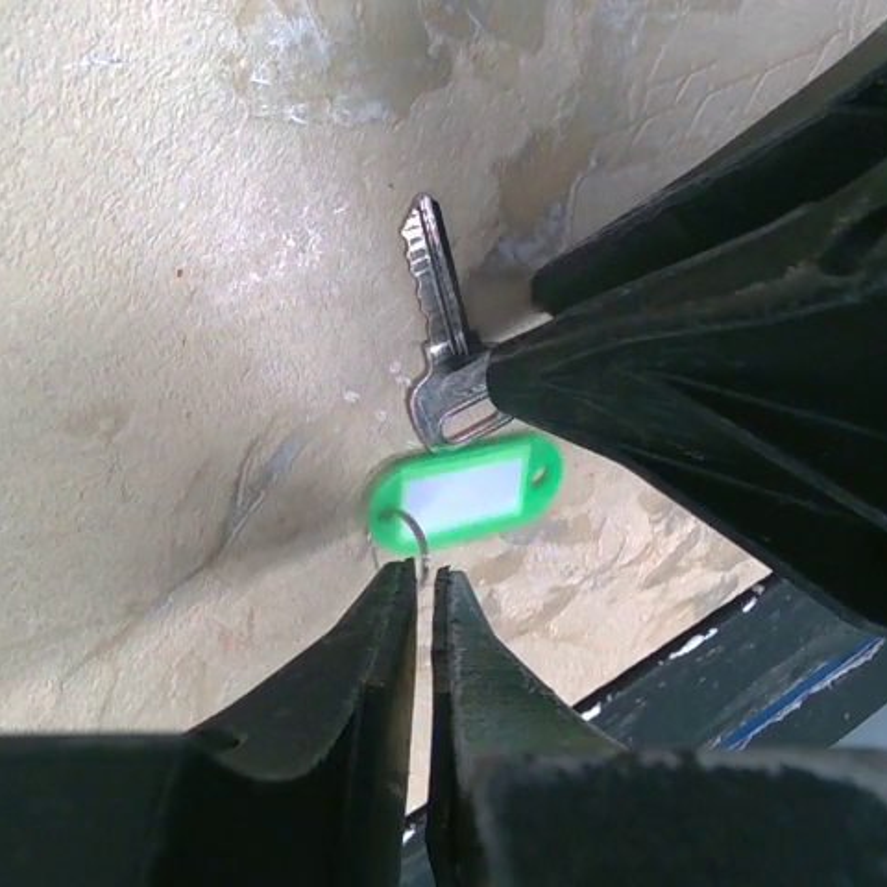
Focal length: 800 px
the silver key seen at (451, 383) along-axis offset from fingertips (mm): 37
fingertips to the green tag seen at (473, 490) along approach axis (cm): 2.9
